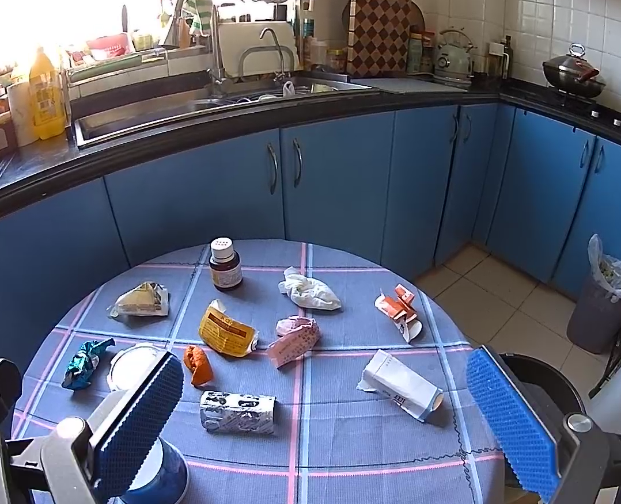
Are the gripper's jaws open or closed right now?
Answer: Wide open
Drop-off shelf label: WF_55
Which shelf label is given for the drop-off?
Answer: The drop-off shelf label is WF_55.
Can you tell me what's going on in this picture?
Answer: A two-jawed gripper reaches over a cloth-covered round table scattered with crumpled wrappers, packaging and a small bottle, in a kitchen.
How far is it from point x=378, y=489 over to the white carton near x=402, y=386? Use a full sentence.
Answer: distance from point x=378, y=489 to the white carton near x=402, y=386 is roughly 10.7 centimeters
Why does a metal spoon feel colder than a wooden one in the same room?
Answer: Metal conducts heat away from your hand faster than wood does.
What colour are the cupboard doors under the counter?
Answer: Blue
